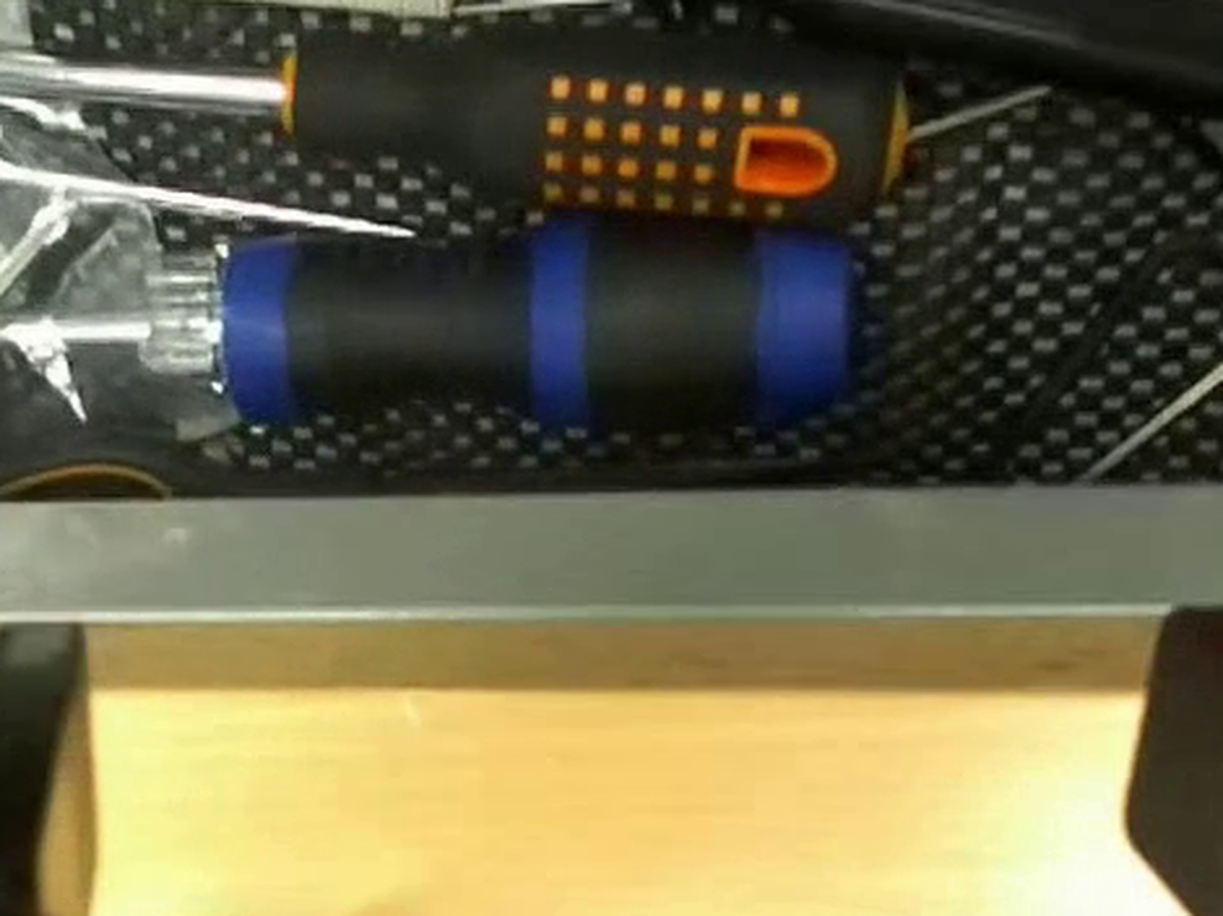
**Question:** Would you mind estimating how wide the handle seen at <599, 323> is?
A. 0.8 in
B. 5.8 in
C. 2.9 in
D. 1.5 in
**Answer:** D.

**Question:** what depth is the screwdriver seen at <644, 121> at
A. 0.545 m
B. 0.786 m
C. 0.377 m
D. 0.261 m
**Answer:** C.

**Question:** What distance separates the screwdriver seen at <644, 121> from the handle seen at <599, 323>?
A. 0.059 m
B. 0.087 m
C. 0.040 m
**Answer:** C.

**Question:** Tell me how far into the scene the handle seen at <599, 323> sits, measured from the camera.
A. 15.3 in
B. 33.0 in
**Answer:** A.

